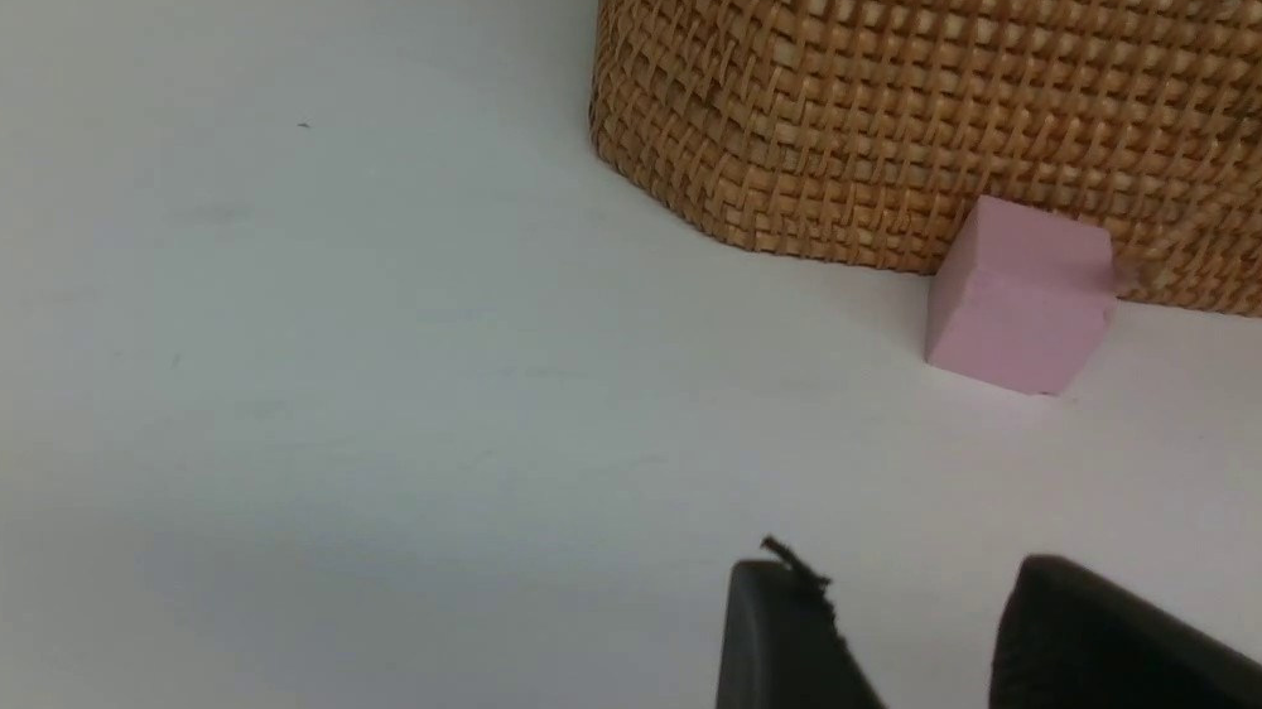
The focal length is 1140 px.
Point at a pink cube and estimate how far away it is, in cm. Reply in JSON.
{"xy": [1020, 297], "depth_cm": 28.4}
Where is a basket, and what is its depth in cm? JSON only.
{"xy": [891, 51], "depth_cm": 27.9}
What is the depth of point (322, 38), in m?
0.385
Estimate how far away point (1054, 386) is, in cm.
29.8
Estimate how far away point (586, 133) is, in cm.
36.4
